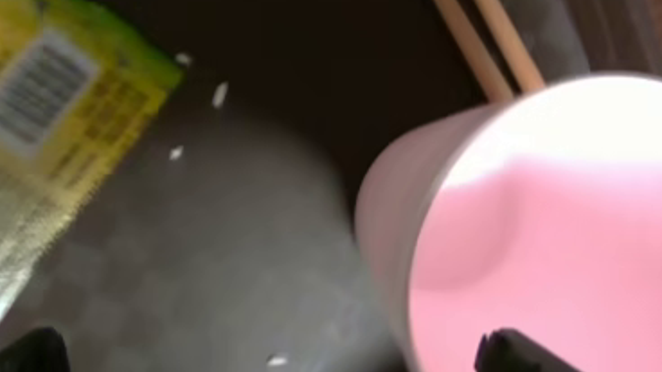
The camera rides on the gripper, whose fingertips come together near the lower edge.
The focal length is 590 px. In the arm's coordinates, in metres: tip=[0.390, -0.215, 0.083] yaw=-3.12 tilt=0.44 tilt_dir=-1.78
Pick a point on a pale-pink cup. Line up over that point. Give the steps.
Pale-pink cup: at (635, 214)
Going straight down, the gripper lands at: (245, 254)
Gap right in the image ≈ 0.084 m
Gap up in the image ≈ 0.019 m
Image right, in the arm's axes = (cos(yaw), sin(yaw)) = (cos(-3.12), sin(-3.12)) = (-1.000, -0.022)
Image up, in the arm's axes = (-sin(yaw), cos(yaw)) = (0.022, -1.000)
Move = gap right × image right + gap up × image up = 0.084 × (-1.000, -0.022) + 0.019 × (0.022, -1.000) = (-0.084, -0.021) m
Goal = tip + move = (0.390, -0.215) + (-0.084, -0.021) = (0.306, -0.236) m
Length of the move = √((-0.084)² + (-0.021)²) = 0.087 m
Already lined up (within 0.02 m)? 0.087 ≥ 0.02, so no
